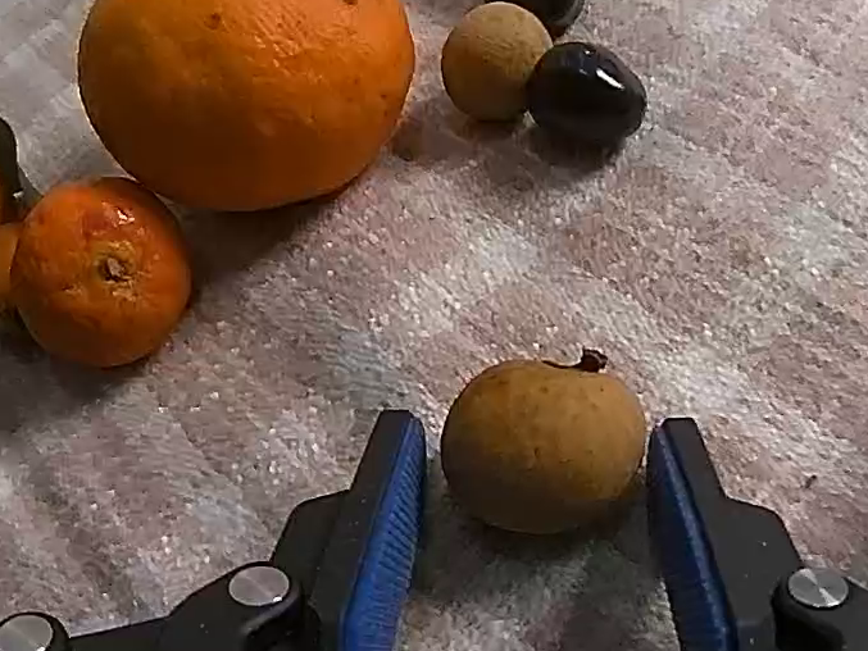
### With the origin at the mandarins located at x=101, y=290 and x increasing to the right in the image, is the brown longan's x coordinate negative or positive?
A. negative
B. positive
B

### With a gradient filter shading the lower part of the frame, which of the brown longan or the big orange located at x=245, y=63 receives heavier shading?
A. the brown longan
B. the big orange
A

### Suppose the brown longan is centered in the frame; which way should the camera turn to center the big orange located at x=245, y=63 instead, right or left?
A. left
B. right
A

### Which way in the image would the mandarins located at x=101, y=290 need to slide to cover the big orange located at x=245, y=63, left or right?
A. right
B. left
A

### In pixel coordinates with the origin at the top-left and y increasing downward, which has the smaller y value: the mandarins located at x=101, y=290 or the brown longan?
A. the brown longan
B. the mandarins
B

